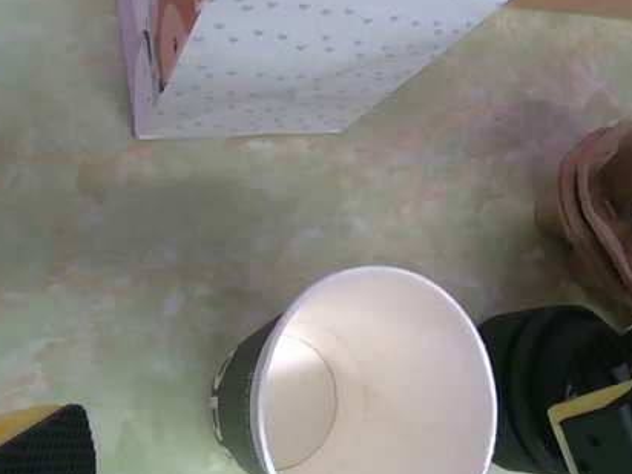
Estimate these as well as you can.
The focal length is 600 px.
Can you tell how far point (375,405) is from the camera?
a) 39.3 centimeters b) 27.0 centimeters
b)
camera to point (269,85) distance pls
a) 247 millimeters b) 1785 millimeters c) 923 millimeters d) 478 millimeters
a)
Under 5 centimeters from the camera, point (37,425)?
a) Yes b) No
b)
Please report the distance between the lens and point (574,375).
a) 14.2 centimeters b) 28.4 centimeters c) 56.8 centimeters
b)
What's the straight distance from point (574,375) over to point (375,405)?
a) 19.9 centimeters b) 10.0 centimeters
b)
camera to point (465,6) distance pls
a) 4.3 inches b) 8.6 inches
b)
